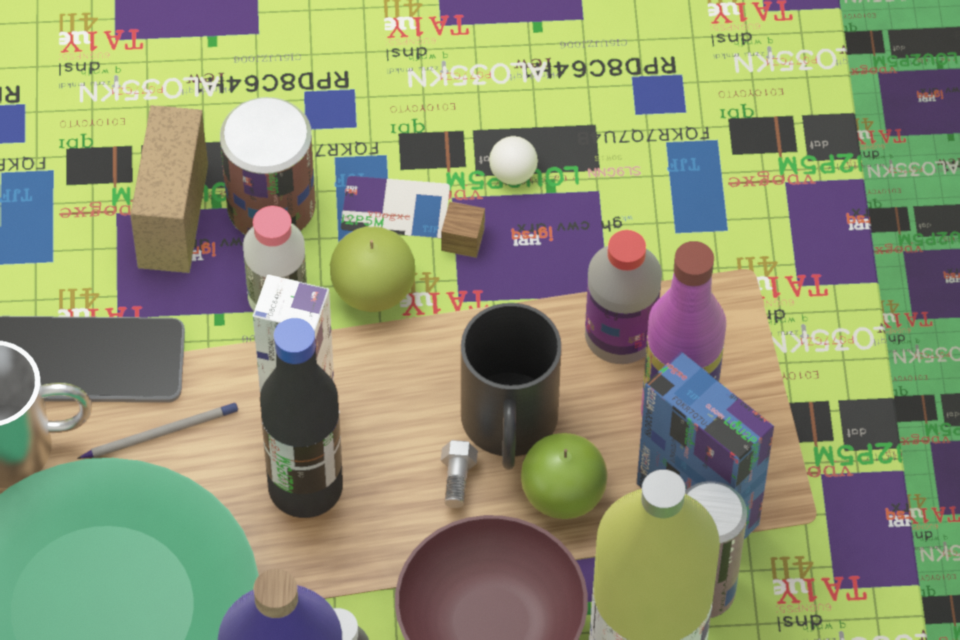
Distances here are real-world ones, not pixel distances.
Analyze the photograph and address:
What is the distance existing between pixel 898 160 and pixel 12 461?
1.568m

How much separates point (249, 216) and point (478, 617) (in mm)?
398

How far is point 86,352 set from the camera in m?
2.921

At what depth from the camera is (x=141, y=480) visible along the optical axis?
9.353 feet

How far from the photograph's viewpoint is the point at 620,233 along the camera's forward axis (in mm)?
2835

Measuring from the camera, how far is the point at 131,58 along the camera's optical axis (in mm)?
3085

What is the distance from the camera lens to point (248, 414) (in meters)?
2.902

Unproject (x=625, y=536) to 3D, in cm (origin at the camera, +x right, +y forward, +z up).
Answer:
(10.3, 255.1, -15.3)

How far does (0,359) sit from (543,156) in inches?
19.75

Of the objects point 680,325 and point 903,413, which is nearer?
point 680,325

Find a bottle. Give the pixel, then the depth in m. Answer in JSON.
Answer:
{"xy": [655, 565], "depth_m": 2.548}

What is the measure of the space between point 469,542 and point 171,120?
0.436 m

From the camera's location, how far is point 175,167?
115.25 inches

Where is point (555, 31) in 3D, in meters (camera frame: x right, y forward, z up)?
(0.065, 3.102, 0.248)

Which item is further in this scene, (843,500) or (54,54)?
(54,54)

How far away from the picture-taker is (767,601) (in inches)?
110.99

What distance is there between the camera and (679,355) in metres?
2.748
